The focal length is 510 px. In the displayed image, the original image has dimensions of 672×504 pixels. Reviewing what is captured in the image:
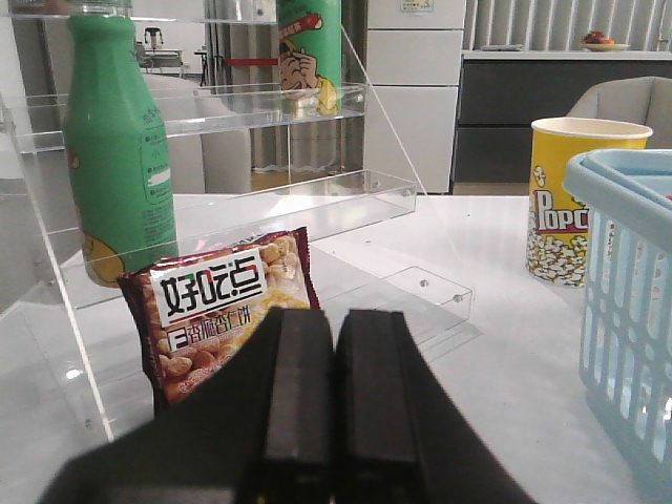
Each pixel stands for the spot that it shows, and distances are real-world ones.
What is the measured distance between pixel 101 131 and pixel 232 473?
12.47 inches

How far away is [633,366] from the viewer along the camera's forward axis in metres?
0.331

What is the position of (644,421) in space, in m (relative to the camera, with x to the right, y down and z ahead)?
(0.193, 0.121, 0.325)

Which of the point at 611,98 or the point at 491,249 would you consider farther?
the point at 611,98

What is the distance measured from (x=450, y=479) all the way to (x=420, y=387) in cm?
2.1

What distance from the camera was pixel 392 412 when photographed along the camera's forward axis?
78mm

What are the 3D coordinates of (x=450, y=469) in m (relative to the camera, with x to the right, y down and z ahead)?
(0.015, 0.032, 0.068)

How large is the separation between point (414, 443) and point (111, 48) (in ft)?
1.091

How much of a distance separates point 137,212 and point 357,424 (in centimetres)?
31.6

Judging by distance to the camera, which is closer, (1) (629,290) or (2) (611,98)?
(1) (629,290)

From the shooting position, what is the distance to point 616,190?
0.301 m

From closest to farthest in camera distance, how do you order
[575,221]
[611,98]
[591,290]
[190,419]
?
[190,419] → [591,290] → [575,221] → [611,98]

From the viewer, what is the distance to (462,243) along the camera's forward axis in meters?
0.721

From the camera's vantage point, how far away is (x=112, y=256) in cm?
35.5

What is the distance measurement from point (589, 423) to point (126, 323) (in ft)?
1.383

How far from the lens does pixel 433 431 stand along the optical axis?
7.6 cm

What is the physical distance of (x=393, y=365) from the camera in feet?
0.301

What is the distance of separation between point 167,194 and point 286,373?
311 millimetres

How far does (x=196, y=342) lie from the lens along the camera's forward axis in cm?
34.7

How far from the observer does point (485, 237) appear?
0.741 m

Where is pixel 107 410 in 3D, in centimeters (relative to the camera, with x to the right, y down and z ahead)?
(-17.6, 14.0, 40.0)

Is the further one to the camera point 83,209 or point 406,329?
point 83,209

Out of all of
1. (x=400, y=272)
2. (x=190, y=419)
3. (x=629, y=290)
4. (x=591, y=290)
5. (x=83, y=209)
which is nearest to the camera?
(x=190, y=419)
